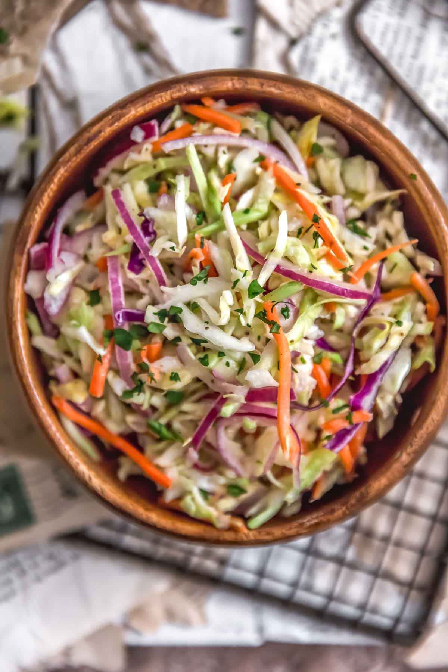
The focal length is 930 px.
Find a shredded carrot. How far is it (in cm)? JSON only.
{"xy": [283, 388], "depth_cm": 34.5}
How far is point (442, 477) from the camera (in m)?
0.447
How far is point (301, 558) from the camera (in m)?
0.457
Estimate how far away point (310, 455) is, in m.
0.375
